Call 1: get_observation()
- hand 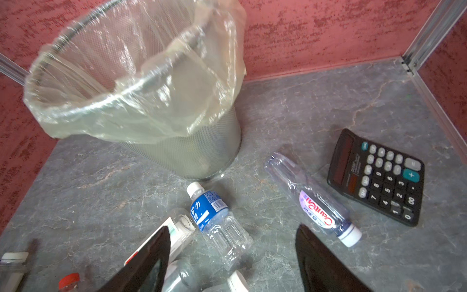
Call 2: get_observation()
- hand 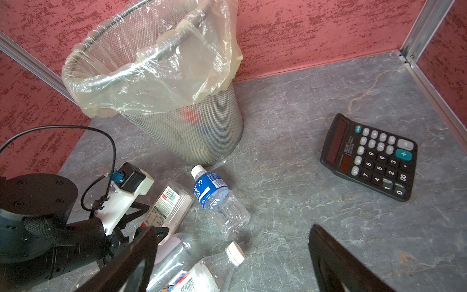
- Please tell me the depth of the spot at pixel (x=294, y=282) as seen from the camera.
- 26.7 centimetres
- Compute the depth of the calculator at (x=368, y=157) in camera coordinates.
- 30.4 centimetres
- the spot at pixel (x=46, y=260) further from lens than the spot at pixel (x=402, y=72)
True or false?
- false
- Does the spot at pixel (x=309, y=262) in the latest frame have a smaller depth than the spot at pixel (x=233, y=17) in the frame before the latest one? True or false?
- false
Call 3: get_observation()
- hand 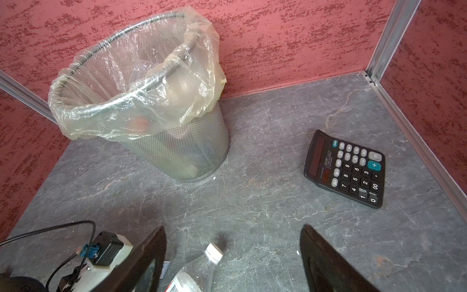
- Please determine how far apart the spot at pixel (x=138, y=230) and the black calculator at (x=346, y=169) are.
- 49.3 centimetres
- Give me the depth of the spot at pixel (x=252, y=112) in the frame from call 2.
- 47.6 centimetres
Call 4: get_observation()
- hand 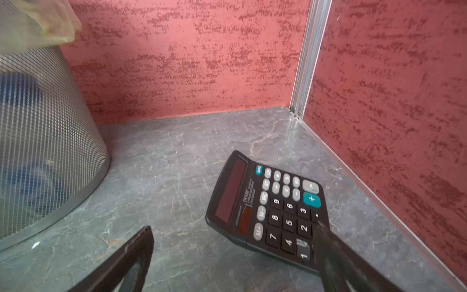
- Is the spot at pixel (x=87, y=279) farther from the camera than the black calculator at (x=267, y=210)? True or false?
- false
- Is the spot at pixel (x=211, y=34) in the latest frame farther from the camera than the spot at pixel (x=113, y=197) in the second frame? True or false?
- true
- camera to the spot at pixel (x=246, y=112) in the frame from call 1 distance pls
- 46.1 centimetres
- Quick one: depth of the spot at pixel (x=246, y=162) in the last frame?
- 25.8 centimetres
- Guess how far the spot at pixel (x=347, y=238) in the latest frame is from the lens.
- 19.9 centimetres
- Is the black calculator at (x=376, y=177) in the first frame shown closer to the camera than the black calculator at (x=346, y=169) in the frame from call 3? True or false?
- true
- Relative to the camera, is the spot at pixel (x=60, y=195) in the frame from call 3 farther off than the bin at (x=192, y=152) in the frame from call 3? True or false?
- true
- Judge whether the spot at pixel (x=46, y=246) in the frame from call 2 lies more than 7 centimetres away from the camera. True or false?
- true
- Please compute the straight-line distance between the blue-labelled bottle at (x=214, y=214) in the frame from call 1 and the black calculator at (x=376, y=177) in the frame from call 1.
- 29.6 centimetres
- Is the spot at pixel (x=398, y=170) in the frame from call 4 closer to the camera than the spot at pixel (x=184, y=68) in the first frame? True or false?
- false
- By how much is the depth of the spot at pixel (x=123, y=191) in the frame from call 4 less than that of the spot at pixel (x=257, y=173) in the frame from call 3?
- 14.8 centimetres
